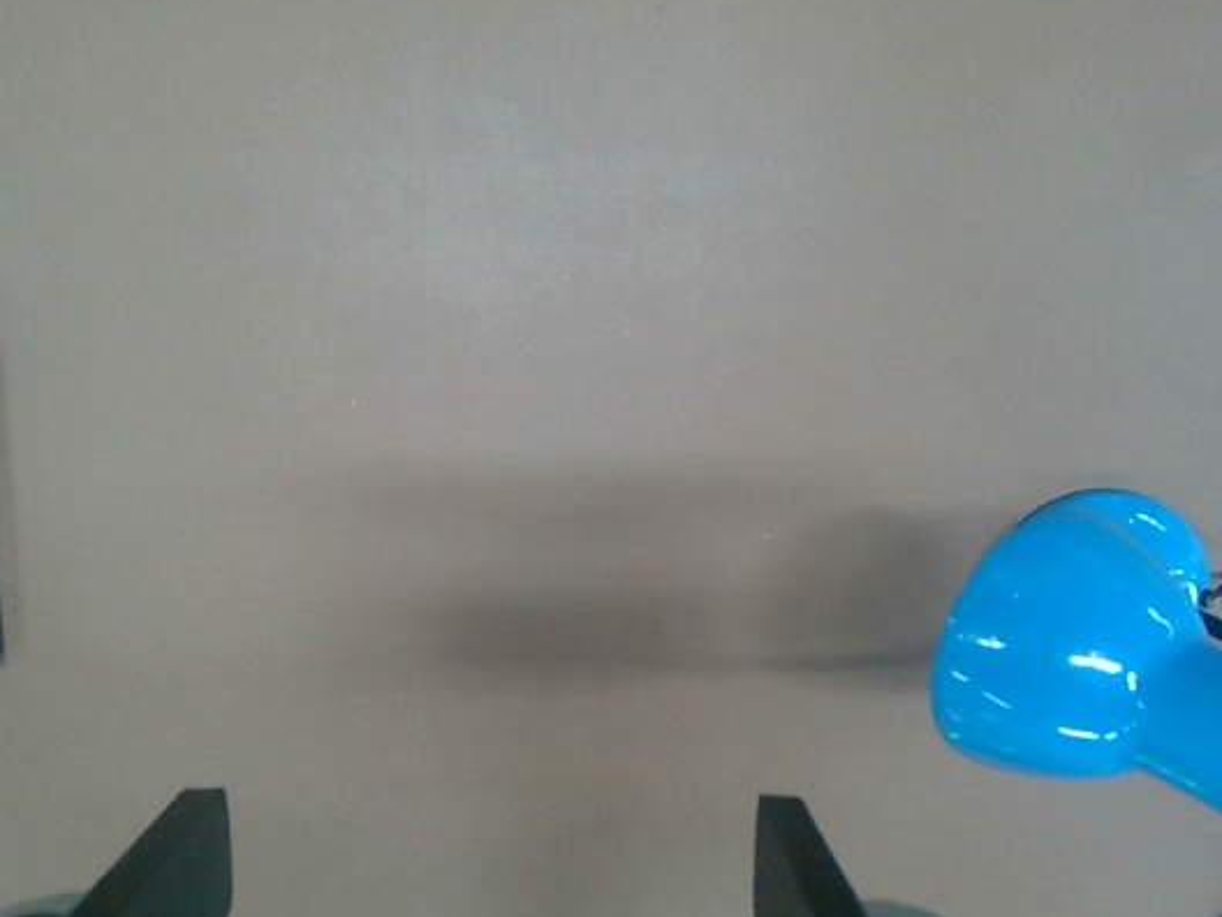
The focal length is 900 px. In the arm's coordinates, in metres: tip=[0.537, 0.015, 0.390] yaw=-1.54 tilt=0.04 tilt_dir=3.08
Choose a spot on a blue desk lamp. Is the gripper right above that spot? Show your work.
Blue desk lamp: at (1088, 661)
Going straight down, the gripper lands at: (539, 485)
Offset right in the image ≈ 0.204 m
Offset up in the image ≈ -0.031 m
Image right, in the arm's axes = (cos(yaw), sin(yaw)) = (cos(-1.54), sin(-1.54)) = (0.031, -1.000)
Image up, in the arm's axes = (-sin(yaw), cos(yaw)) = (1.000, 0.031)
Move = offset right * image right + offset up * image up = 0.204 * (0.031, -1.000) + (-0.031) * (1.000, 0.031) = (-0.025, -0.205) m
Goal = tip + move = (0.537, 0.015) + (-0.025, -0.205) = (0.512, -0.190) m
Length of the move = sqrt((-0.025)^2 + (-0.205)^2) = 0.207 m
Lined up (within 0.02 m)? 0.207 >= 0.02, so no
